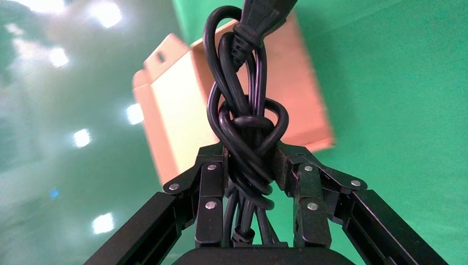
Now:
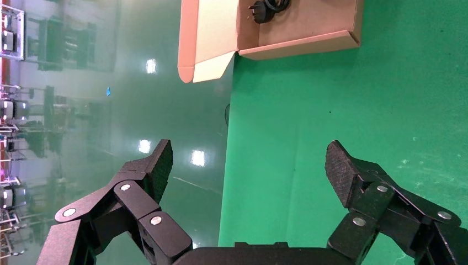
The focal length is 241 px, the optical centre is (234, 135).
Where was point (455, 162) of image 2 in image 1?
[449, 211]
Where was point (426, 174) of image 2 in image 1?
[433, 225]
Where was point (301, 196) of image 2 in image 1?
out of view
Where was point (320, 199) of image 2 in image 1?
out of view
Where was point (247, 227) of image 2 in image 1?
out of view
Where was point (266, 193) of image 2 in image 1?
out of view
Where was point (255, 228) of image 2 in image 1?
out of view
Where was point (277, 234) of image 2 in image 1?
out of view
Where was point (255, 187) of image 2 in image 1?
out of view
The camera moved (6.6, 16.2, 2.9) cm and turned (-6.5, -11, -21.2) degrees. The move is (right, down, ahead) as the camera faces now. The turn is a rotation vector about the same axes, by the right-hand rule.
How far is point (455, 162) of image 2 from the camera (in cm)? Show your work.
Match in image 1: (449, 211)
Lens distortion: small
Without the rotation = (449, 211) rotated by (6.5, 11, 21.2) degrees = (486, 286)
Shift in y = 286 - 162 = 124 px
Pixels from centre = 286 - 135 = 151 px
Depth = (focal length * move down - pixels from centre * move ahead) / shift = (241 * 16.2 - 151 * 2.9) / 124 = (3904.2 - 437.9) / 124 = 3466.3 / 124 = 28.0 cm
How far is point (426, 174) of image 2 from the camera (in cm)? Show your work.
Match in image 1: (433, 225)
Lens distortion: small
Without the rotation = (433, 225) rotated by (6.5, 11, 21.2) degrees = (458, 290)
Shift in y = 290 - 174 = 116 px
Pixels from centre = 290 - 135 = 155 px
Depth = (focal length * move down - pixels from centre * move ahead) / shift = (241 * 16.2 - 155 * 2.9) / 116 = (3904.2 - 449.5) / 116 = 3454.7 / 116 = 29.8 cm
